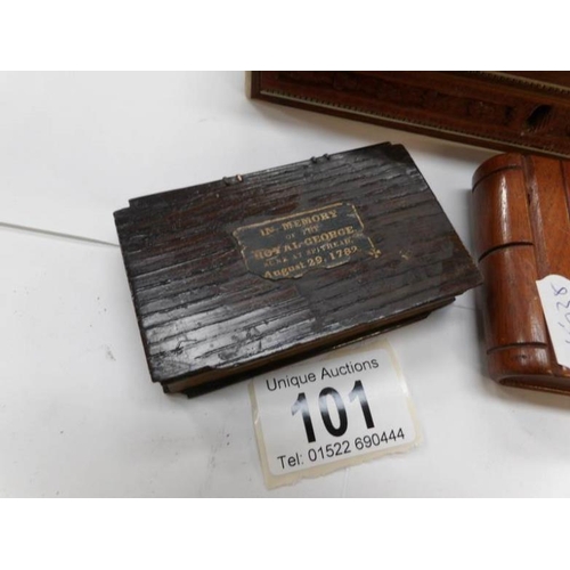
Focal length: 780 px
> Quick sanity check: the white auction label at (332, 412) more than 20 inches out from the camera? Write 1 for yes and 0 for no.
0
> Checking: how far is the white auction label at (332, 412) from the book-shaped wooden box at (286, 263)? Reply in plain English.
It's about 1.7 inches.
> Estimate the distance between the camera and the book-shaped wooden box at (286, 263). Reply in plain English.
Depth: 8.4 inches.
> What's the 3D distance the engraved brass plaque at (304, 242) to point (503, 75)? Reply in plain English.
About 3.3 inches, straight-line.
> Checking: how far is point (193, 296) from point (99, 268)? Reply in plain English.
roughly 1.6 inches
